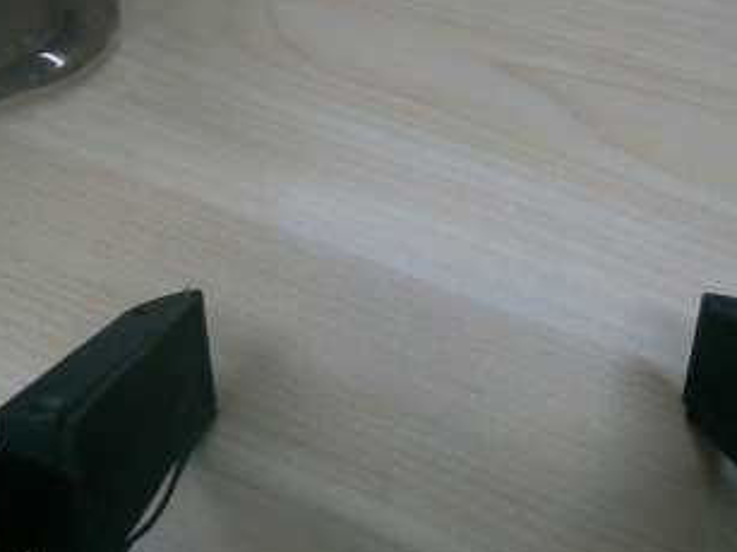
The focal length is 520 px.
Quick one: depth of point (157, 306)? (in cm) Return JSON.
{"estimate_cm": 7.8}
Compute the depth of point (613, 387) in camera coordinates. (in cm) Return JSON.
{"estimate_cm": 9.8}
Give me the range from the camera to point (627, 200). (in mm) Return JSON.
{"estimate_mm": 118}
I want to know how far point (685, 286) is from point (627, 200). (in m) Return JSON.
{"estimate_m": 0.024}
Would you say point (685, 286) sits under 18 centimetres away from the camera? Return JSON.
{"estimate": true}
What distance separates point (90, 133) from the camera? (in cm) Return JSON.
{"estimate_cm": 13.6}
